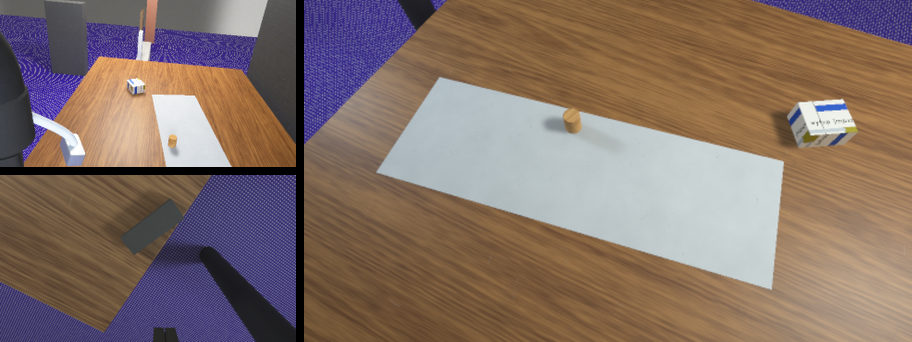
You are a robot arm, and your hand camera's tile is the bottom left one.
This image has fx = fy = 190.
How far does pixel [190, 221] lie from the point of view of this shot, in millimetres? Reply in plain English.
From the lens, pixel [190, 221] is about 935 mm away.

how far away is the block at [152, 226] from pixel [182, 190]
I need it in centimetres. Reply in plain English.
The distance separating pixel [182, 190] and the block at [152, 226] is roughly 5.9 cm.

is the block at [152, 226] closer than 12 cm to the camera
no

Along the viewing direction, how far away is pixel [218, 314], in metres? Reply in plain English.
Seen from the camera, pixel [218, 314] lies at a depth of 1.122 m.

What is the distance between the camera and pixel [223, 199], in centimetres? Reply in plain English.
Seen from the camera, pixel [223, 199] lies at a depth of 89.7 cm.

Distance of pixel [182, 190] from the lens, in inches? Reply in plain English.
From where the picture was taken, pixel [182, 190] is about 9.4 in away.

